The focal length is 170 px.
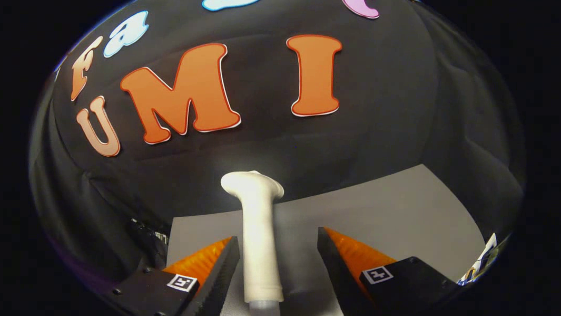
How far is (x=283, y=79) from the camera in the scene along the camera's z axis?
18.35 inches

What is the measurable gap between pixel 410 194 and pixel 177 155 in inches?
27.62

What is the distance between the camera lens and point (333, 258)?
97mm

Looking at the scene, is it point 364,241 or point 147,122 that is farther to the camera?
point 147,122

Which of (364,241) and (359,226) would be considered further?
(359,226)

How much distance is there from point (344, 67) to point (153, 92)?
61.0cm

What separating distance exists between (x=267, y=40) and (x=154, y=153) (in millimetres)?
594

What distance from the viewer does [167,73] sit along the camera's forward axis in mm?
372

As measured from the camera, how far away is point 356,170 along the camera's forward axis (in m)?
0.731

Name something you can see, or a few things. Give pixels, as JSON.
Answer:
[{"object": "steamer", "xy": [257, 236]}]

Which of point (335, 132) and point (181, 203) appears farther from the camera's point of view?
point (181, 203)

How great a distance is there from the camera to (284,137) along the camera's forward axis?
590mm

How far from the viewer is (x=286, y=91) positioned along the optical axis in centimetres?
49.1

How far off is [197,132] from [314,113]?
0.394 meters

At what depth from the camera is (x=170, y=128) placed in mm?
493

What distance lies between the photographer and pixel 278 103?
0.509 metres

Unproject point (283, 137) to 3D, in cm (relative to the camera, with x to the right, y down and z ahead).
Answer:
(1.1, -8.1, 58.8)

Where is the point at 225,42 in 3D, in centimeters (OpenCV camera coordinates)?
(-14.8, -37.1, 35.8)
